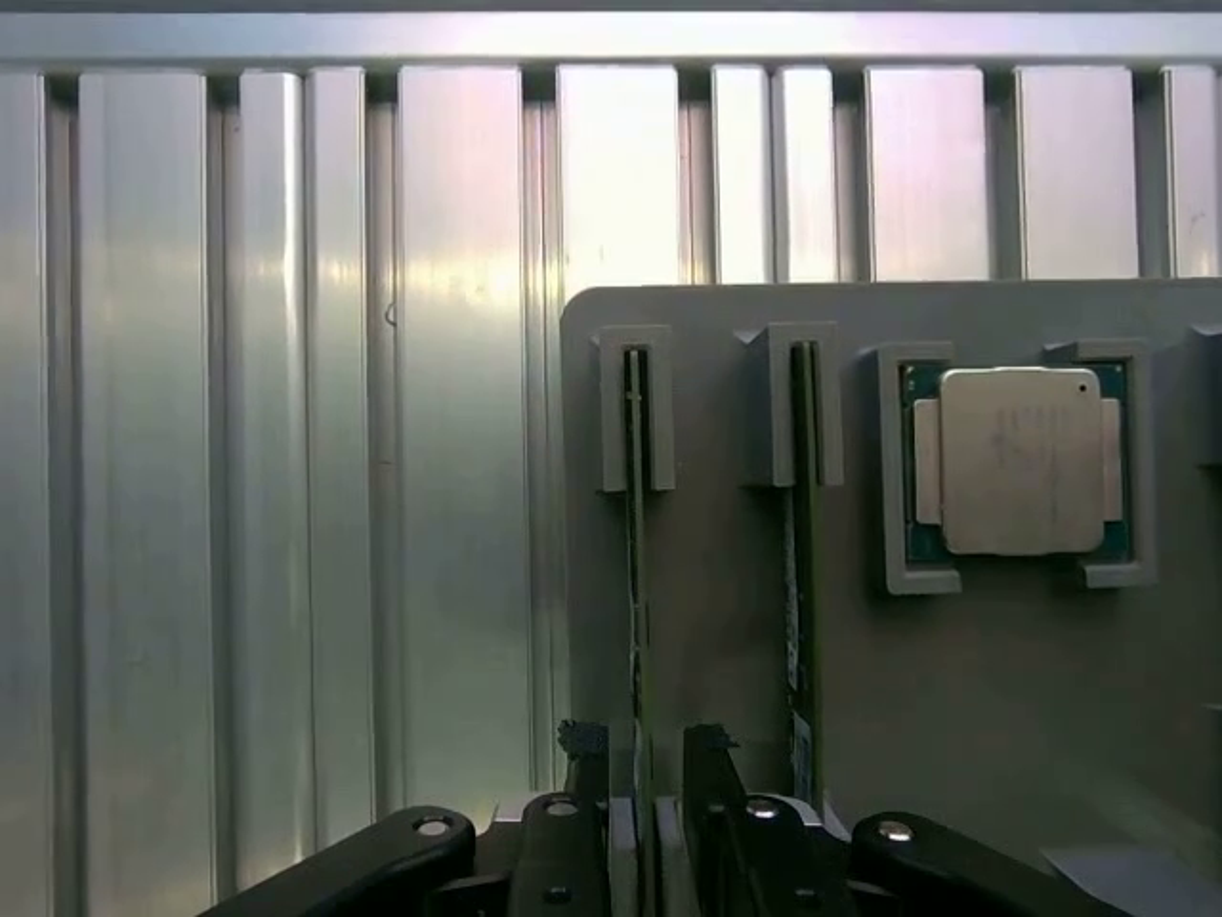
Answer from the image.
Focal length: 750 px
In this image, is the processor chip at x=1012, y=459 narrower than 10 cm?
yes
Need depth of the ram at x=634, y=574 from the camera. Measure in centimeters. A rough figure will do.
17
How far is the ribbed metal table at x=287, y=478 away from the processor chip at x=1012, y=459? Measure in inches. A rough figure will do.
7
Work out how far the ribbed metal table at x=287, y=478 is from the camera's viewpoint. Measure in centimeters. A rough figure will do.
19
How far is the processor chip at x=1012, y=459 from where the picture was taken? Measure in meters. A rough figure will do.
0.17
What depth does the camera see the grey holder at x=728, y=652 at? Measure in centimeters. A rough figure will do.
18
